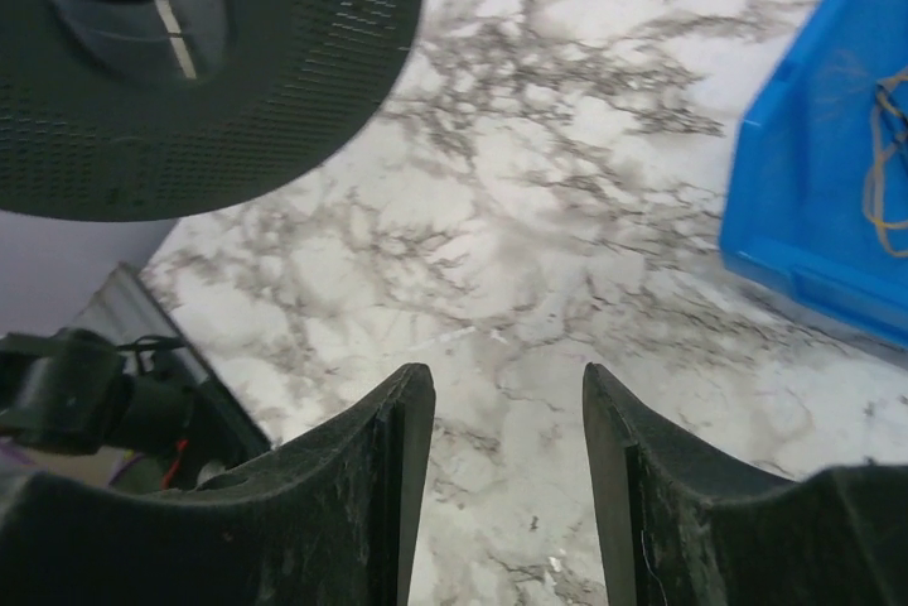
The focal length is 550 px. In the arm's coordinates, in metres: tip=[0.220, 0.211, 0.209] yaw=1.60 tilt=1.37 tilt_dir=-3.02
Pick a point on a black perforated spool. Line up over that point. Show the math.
Black perforated spool: at (111, 150)
Spot straight below the gripper: (663, 483)
Gap right in the picture ≈ -0.117 m
Gap up in the picture ≈ 0.076 m
Picture right, in the arm's axes = (cos(yaw), sin(yaw)) = (cos(1.60), sin(1.60)) = (-0.029, 1.000)
Picture up, in the arm's axes = (-sin(yaw), cos(yaw)) = (-1.000, -0.029)
Move = gap right × picture right + gap up × picture up = -0.117 × (-0.029, 1.000) + 0.076 × (-1.000, -0.029) = (-0.073, -0.119) m
Goal = tip + move = (0.220, 0.211) + (-0.073, -0.119) = (0.147, 0.092) m
Distance to move = √((-0.073)² + (-0.119)²) = 0.140 m
Lined up before the move (within 0.02 m)? 0.140 ≥ 0.02, so no
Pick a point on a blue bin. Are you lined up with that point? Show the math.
Blue bin: at (814, 232)
Spot straight below the gripper: (663, 483)
Gap right in the picture ≈ 0.106 m
Gap up in the picture ≈ 0.131 m
Picture right, in the arm's axes = (cos(yaw), sin(yaw)) = (cos(1.60), sin(1.60)) = (-0.029, 1.000)
Picture up, in the arm's axes = (-sin(yaw), cos(yaw)) = (-1.000, -0.029)
Move = gap right × picture right + gap up × picture up = 0.106 × (-0.029, 1.000) + 0.131 × (-1.000, -0.029) = (-0.134, 0.102) m
Goal = tip + move = (0.220, 0.211) + (-0.134, 0.102) = (0.086, 0.313) m
Distance to move = √((-0.134)² + 0.102²) = 0.168 m
Lined up (within 0.02 m)? 0.168 ≥ 0.02, so no
